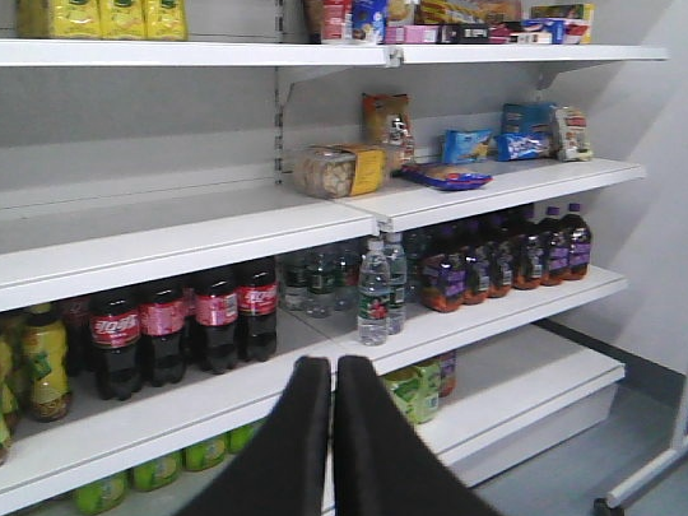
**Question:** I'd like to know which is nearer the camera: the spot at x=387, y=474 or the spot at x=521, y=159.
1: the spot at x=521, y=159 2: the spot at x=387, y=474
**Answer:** 2

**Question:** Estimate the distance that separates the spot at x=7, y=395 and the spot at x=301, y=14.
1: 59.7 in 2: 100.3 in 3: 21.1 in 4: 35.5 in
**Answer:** 4

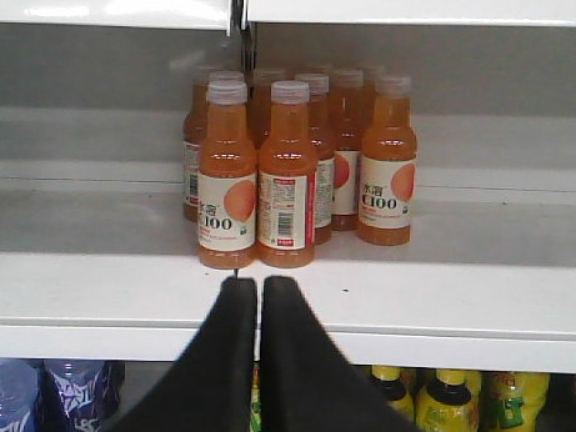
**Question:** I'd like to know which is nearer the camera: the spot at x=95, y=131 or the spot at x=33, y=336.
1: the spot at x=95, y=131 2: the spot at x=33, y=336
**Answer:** 2

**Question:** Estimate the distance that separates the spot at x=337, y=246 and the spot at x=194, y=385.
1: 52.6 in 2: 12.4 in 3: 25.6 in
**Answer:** 3

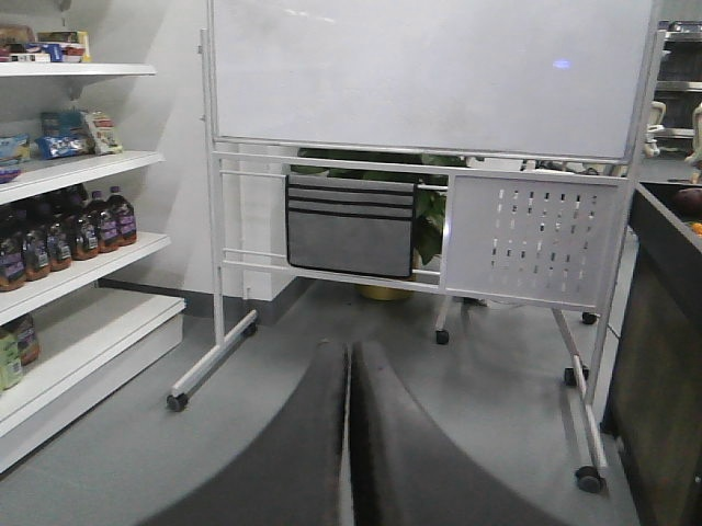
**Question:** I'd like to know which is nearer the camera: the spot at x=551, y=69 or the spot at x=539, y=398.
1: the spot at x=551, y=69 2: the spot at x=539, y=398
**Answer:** 1

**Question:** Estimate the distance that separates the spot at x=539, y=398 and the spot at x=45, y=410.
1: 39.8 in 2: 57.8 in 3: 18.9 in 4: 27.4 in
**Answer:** 2

